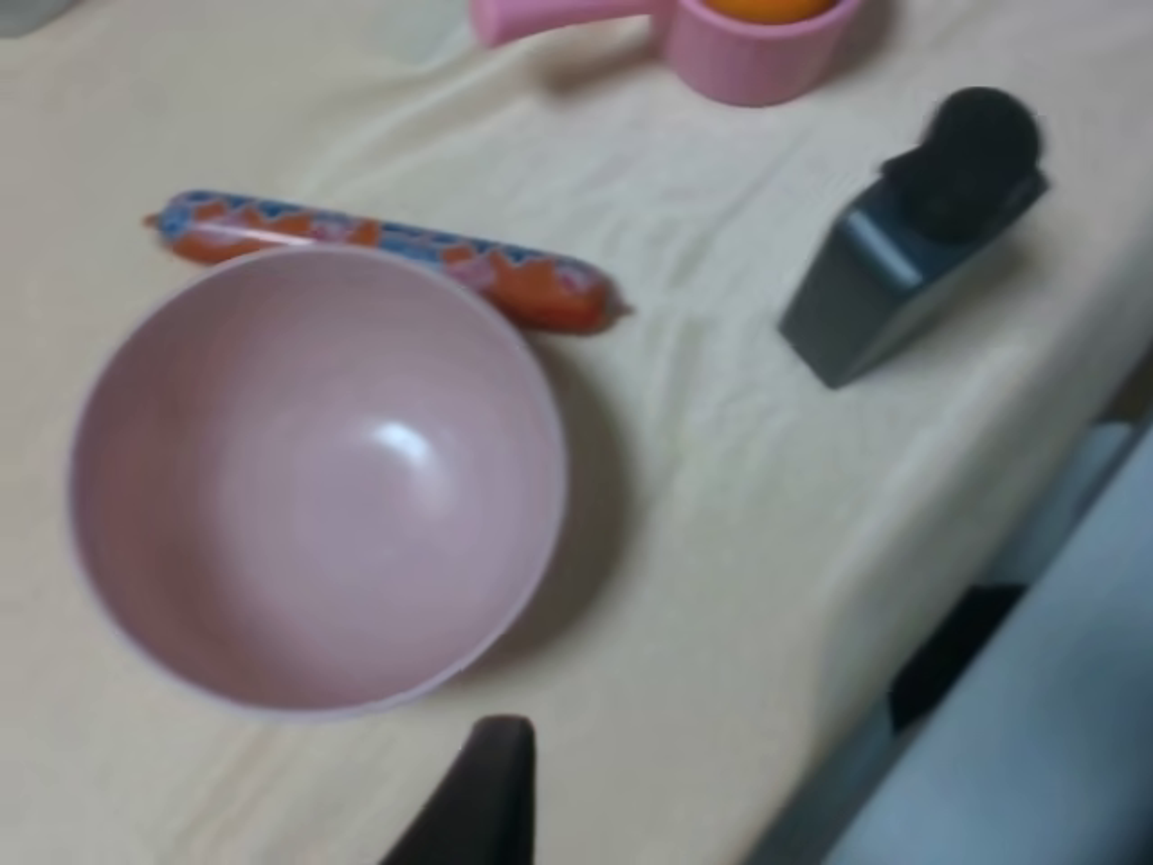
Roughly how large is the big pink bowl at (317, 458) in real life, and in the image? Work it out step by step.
Actual size ≈ 14.9 cm
Edge pixels: (71, 480), (564, 480)
Size in the image = 564 − 71 = 493 px
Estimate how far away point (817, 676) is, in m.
0.390
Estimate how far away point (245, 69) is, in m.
0.450
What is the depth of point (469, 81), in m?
0.450
